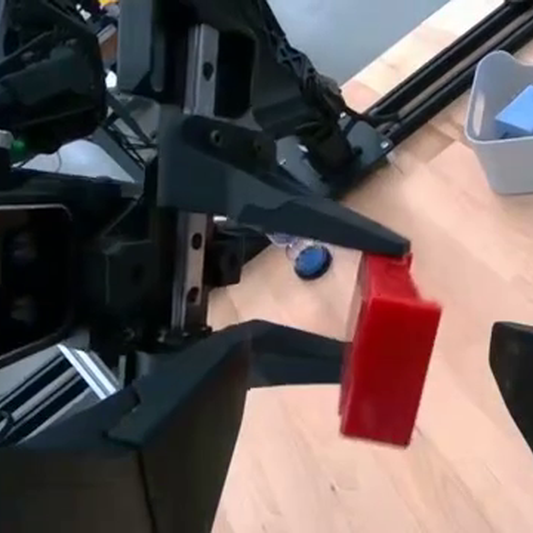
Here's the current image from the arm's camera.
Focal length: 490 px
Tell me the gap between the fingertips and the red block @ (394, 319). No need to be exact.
about 0.01 meters
